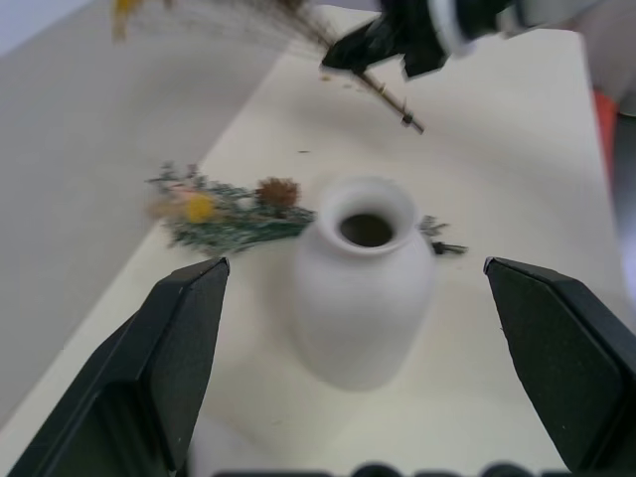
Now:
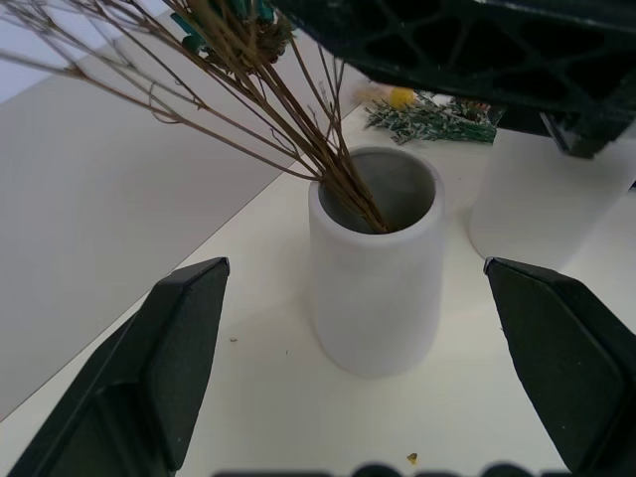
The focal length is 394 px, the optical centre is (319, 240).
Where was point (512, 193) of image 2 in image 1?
[313, 331]
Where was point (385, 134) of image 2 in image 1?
[193, 249]
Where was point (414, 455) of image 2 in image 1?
out of view
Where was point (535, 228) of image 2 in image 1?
[348, 354]
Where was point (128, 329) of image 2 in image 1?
on the gripper
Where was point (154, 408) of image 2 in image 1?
on the gripper
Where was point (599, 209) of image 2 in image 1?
[398, 327]
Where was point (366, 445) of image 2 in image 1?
out of view
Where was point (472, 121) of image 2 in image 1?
[277, 218]
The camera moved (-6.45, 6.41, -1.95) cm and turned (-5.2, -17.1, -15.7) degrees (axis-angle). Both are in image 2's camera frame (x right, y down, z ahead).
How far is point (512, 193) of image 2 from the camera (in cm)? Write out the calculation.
Same point in image 1: (313, 331)
Lens distortion: small
Without the rotation = (313, 331) rotated by (5.2, 17.1, 15.7) degrees = (411, 308)
Parallax in y = 308 - 193 = 115 px
Pixels from centre = 308 - 240 = 68 px
Depth = (focal length × move down - pixels from centre × move ahead) / parallax = (394 × 6.41 - 68 × (-1.95)) / 115 = (2525.54 - (-132.6)) / 115 = 2658.14 / 115 = 23.1 cm
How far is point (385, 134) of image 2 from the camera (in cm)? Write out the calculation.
Same point in image 1: (193, 249)
Lens distortion: small
Without the rotation = (193, 249) rotated by (5.2, 17.1, 15.7) degrees = (320, 196)
Parallax in x = 320 - 385 = -65 px
Pixels from centre = 320 - 319 = 1 px
Depth = (focal length × move right - pixels from centre × move ahead) / parallax = (394 × (-6.45) - 1 × (-1.95)) / (-65) = (-2541.3 - (-1.95)) / (-65) = -2539.35 / (-65) = 39.1 cm
